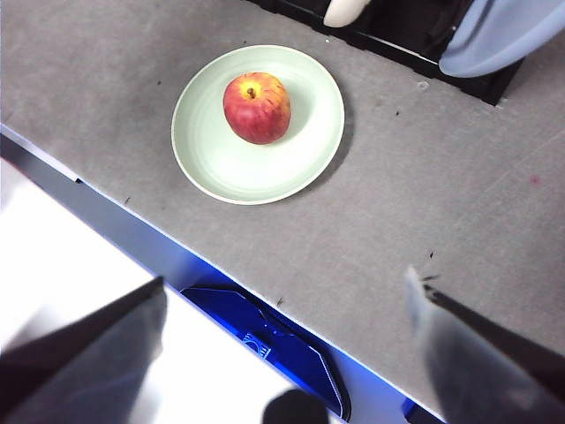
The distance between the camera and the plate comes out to 18.2 in.
